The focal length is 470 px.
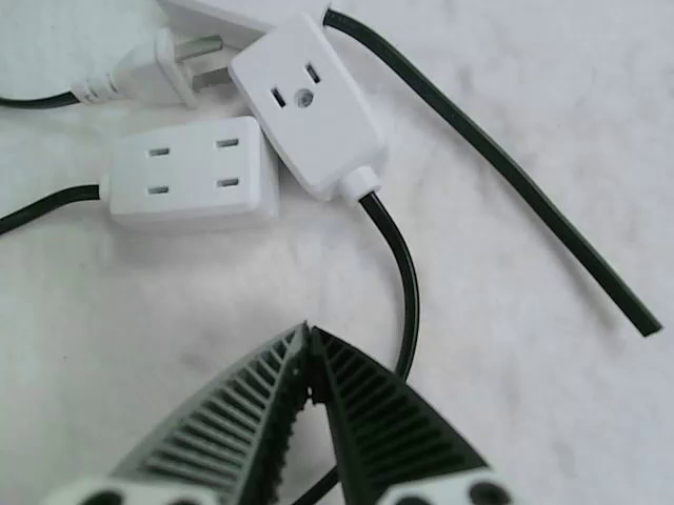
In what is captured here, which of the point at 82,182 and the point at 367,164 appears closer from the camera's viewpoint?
the point at 367,164

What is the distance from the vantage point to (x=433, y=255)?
0.142m

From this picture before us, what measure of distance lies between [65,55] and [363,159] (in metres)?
0.134

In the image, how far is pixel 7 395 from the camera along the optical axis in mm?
161

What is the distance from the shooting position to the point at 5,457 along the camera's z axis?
0.156m

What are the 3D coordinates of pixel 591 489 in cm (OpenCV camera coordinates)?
(6.6, 6.1, 12.3)

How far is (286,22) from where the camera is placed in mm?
141

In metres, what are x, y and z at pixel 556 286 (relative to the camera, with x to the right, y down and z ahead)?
(0.062, 0.009, 0.134)

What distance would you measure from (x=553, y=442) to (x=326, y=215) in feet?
0.296

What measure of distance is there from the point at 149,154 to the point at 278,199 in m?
0.041

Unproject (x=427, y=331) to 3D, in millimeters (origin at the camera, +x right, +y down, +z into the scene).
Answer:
(26, 23, 138)

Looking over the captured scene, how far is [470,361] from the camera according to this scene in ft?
0.442

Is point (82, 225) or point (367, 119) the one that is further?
point (82, 225)

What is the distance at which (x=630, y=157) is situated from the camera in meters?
0.137

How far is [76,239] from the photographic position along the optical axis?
16.7 centimetres

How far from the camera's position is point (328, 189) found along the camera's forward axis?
0.136 meters

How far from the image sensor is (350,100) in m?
0.133

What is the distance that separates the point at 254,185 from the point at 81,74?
10.1 cm

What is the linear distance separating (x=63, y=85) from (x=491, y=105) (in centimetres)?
15.7

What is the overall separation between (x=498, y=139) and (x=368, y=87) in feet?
0.149

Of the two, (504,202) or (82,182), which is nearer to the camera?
(504,202)
